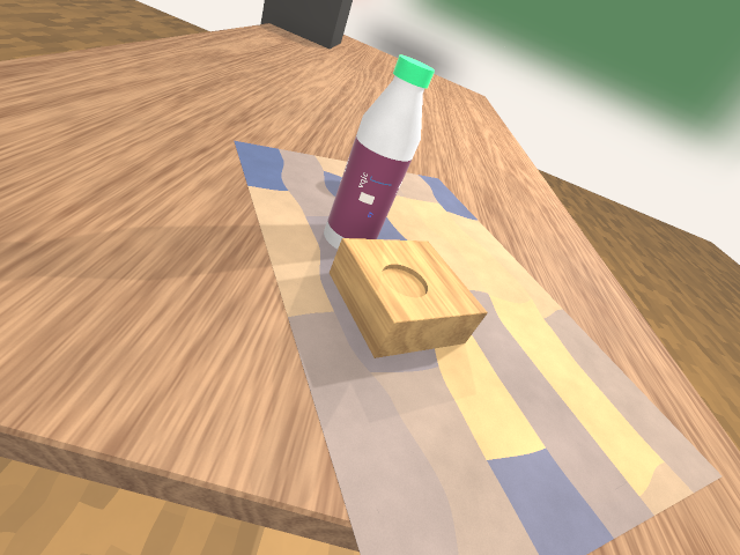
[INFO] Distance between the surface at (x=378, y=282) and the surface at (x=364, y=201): 0.09 metres
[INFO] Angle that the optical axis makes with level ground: 35 degrees
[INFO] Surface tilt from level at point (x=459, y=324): 90 degrees
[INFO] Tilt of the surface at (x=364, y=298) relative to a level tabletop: 90 degrees
